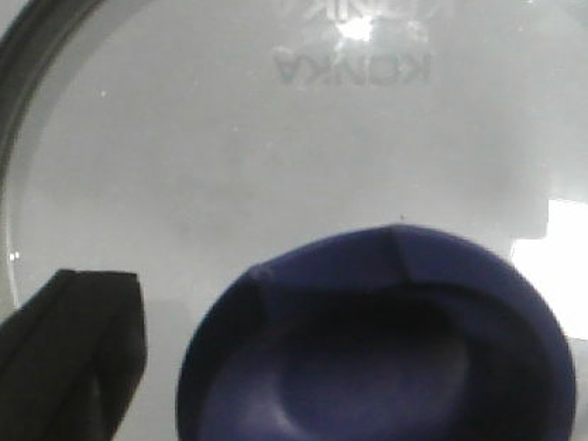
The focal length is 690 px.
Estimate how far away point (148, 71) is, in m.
0.149
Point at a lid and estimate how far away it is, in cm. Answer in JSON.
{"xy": [347, 86], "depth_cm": 15.3}
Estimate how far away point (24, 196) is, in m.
0.155
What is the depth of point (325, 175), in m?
0.157
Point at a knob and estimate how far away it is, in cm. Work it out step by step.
Position in the image: (382, 390)
Edge pixels: (179, 381), (574, 381)
Apparent size = 574 − 179 = 395 px
Real size ≈ 6.0 cm
Distance from the camera = focal length × real size ÷ apparent size = 690 × 6.0 ÷ 395 = 10.5 cm
